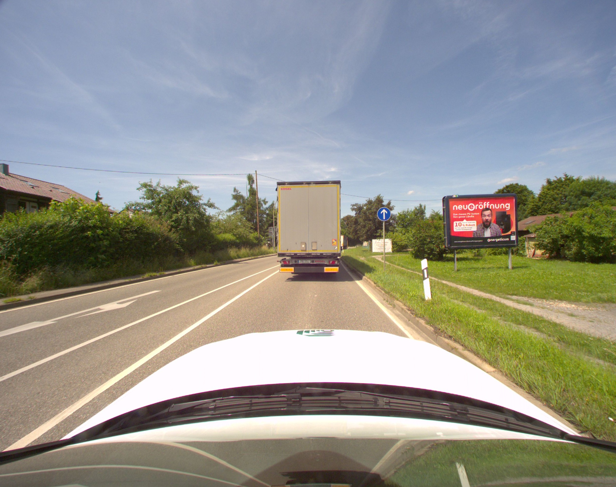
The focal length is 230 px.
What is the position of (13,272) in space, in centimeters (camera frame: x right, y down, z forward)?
(-898, 90, 693)

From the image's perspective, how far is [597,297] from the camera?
7025 mm

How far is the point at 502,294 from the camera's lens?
772cm

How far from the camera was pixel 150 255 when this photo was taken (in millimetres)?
12582

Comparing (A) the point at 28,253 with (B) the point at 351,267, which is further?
(B) the point at 351,267

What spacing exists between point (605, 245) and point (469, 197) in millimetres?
8802

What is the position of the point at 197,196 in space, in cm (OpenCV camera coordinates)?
(-911, -361, 1833)

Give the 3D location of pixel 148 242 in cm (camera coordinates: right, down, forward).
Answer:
(-884, 2, 1241)

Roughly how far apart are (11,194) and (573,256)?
4478 cm

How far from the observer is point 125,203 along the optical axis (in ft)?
51.7

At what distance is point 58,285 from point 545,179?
2355 inches

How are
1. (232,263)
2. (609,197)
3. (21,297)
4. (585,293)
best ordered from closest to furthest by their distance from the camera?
(21,297), (585,293), (232,263), (609,197)

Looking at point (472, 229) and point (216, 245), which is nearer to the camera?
point (472, 229)

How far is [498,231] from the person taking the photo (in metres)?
12.3

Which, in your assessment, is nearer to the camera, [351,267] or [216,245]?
[351,267]

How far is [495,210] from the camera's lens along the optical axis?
12.3 m

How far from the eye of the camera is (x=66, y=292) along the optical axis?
23.6 ft

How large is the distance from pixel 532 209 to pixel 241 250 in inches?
1935

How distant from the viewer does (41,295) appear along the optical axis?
6701 mm

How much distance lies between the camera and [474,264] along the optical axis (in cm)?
1487

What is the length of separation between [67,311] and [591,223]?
900 inches

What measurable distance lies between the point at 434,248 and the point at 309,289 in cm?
1315

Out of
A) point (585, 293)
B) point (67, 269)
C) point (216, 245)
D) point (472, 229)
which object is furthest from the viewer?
point (216, 245)
